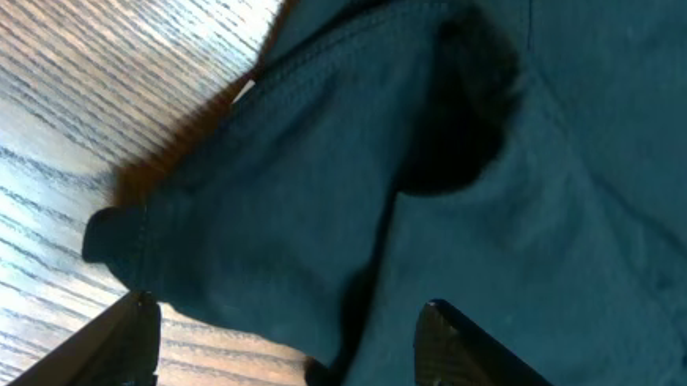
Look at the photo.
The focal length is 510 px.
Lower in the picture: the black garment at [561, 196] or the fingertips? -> The fingertips.
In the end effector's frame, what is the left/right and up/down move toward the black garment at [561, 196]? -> 0.093 m right; 0.023 m down.
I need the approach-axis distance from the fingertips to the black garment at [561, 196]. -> About 0.077 m.
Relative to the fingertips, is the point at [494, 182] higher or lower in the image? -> Higher.
